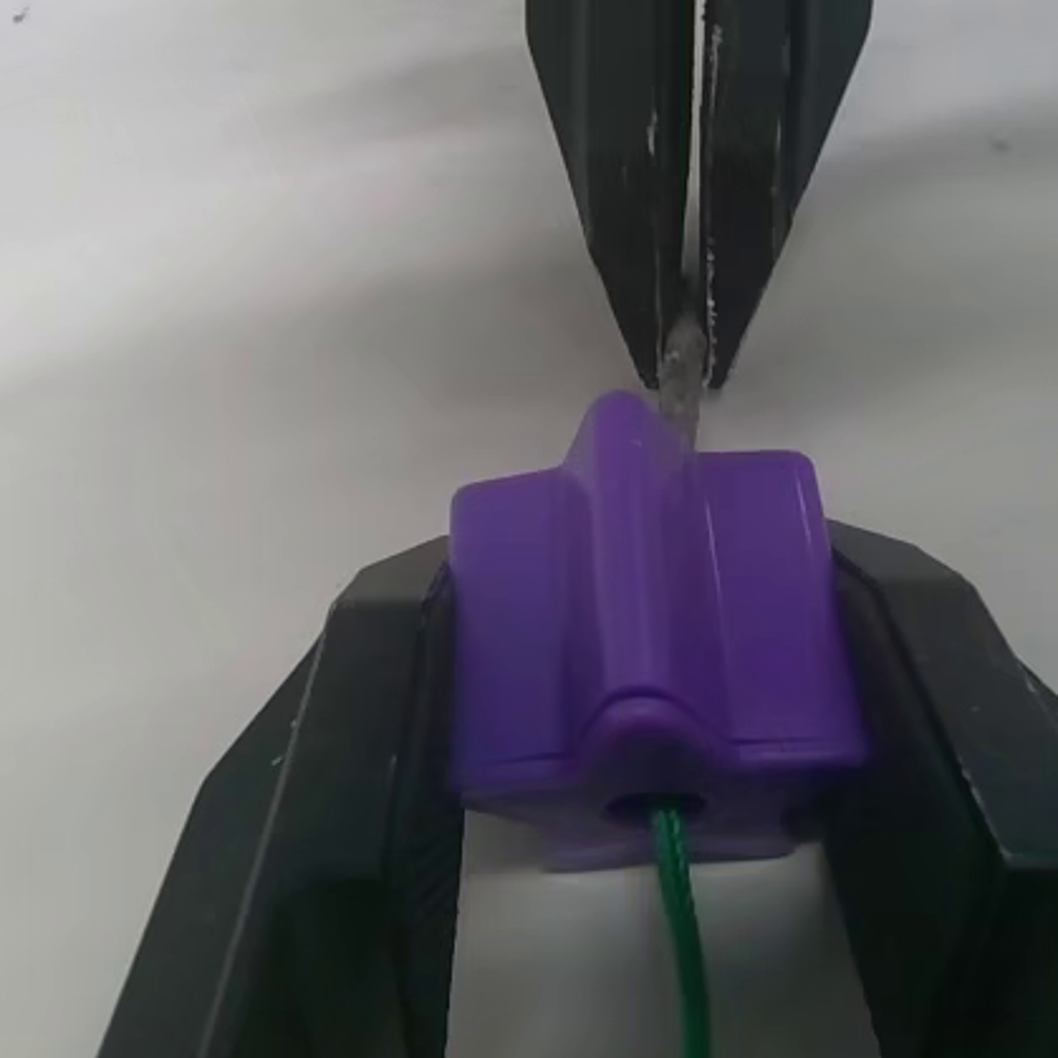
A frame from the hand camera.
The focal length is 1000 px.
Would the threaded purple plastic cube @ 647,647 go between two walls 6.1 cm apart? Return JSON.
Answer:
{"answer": true}
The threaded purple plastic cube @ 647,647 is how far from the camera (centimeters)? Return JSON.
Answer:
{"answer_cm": 7}
